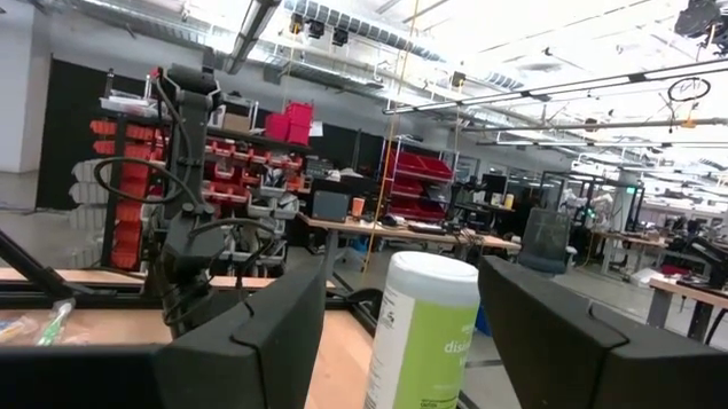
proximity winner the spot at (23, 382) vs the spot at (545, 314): The spot at (23, 382)
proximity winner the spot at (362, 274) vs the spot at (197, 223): The spot at (197, 223)
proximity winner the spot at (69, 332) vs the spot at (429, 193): The spot at (69, 332)
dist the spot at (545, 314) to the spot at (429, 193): 506.2 cm
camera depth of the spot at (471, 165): 573.9 cm
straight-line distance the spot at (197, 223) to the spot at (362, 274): 325.7 cm
